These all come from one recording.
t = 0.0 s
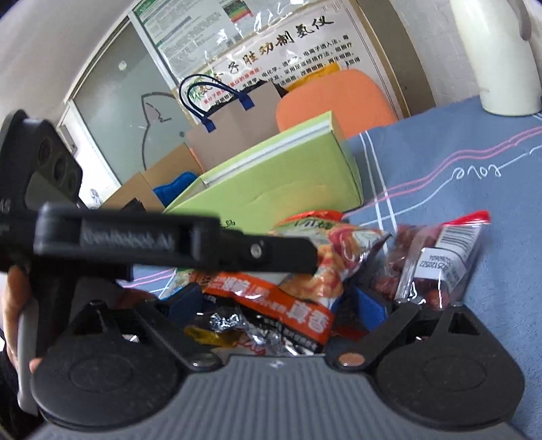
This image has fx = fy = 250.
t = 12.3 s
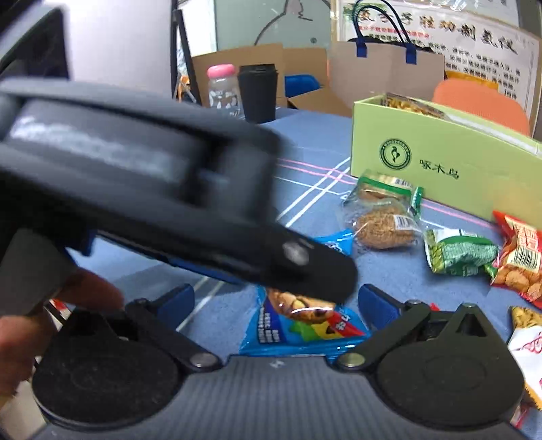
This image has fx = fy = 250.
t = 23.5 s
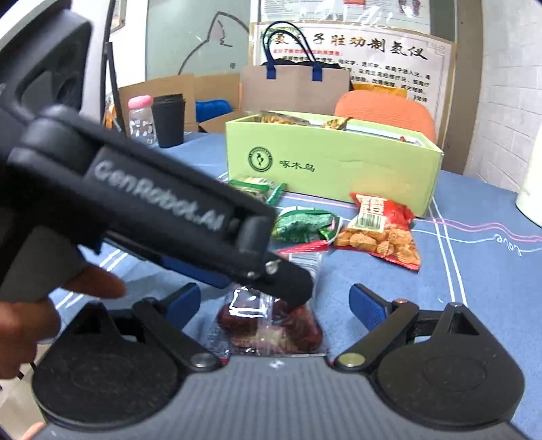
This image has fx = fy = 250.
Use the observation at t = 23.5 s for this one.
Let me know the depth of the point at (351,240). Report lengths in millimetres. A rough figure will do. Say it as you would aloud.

two hundred thirty millimetres

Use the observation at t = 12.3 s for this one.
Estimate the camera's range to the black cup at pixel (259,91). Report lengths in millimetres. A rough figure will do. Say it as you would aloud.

four hundred fifty-two millimetres

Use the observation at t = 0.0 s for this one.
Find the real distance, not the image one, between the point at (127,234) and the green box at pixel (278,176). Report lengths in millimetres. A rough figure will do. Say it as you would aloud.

two hundred four millimetres

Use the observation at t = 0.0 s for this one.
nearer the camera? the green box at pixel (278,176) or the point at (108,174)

the green box at pixel (278,176)

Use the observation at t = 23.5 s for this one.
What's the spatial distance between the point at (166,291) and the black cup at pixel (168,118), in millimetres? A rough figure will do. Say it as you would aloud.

four hundred seventy-one millimetres

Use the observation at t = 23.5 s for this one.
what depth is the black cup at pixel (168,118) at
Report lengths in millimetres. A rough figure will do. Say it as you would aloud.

five hundred two millimetres

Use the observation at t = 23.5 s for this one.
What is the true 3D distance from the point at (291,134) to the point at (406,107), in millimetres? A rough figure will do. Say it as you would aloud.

six hundred thirty-one millimetres

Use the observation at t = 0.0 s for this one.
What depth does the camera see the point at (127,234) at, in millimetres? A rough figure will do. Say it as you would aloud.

seventy-seven millimetres

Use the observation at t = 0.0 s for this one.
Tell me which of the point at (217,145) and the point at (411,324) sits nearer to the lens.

the point at (411,324)

